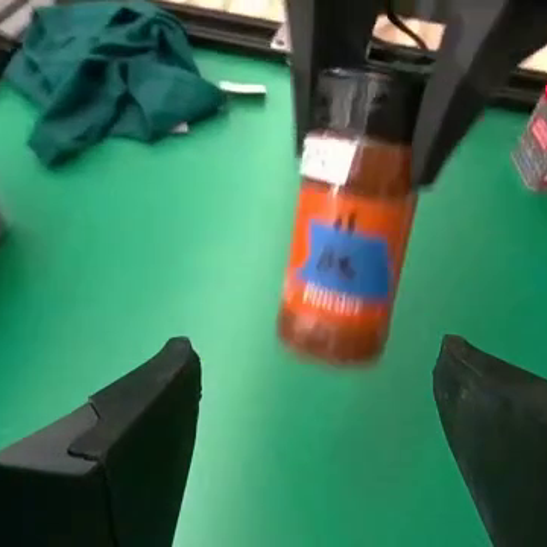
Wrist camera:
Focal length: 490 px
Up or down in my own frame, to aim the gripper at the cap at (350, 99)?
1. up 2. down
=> 1
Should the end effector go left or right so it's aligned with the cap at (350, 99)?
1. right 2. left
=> 1
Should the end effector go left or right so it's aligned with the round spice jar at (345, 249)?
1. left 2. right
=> 2
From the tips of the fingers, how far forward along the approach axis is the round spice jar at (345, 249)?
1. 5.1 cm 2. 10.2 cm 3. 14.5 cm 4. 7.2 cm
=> 4
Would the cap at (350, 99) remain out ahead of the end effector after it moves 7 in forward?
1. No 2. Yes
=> 1
